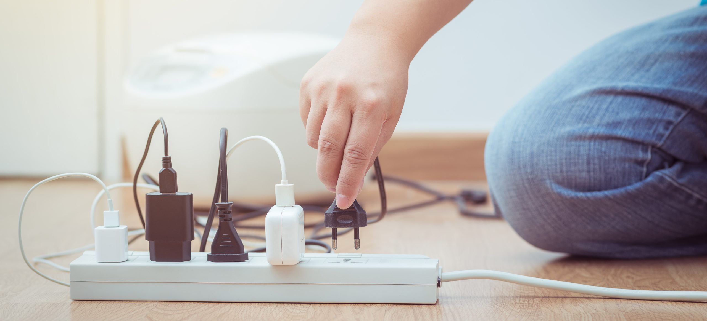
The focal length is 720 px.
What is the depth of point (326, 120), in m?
0.547
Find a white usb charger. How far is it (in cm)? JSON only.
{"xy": [281, 216], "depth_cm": 56.2}
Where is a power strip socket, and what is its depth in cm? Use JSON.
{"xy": [259, 279], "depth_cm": 58.0}
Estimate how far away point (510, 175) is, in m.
0.801
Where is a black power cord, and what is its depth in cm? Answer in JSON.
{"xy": [225, 224], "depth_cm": 58.7}
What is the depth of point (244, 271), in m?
0.579
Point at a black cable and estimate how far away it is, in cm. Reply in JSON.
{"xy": [218, 188], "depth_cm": 62.4}
